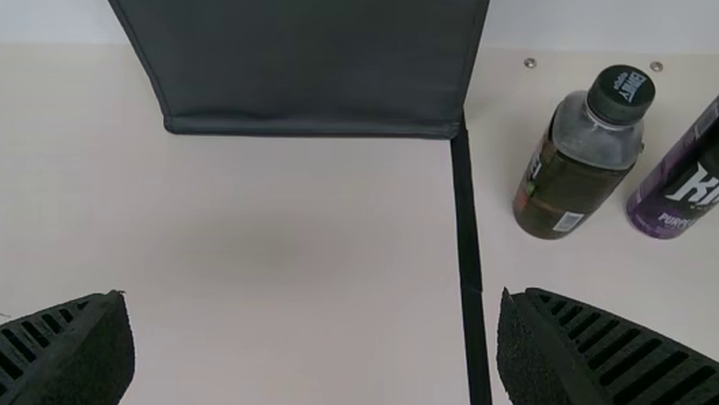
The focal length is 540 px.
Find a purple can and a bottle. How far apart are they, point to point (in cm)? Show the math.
Purple can: pixel (712, 156), depth: about 39.5 cm
Bottle: pixel (582, 153), depth: about 38.6 cm
Difference in the image plane: about 10.2 cm
Depth difference = 39.5 - 38.6 = 0.9 cm
Total distance = sqrt(difference in the image plane^2 + depth difference^2) = sqrt(10.2^2 + 0.9^2) = 10.2 cm
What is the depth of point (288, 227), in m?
0.498
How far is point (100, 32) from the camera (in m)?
0.583
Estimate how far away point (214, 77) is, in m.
0.480
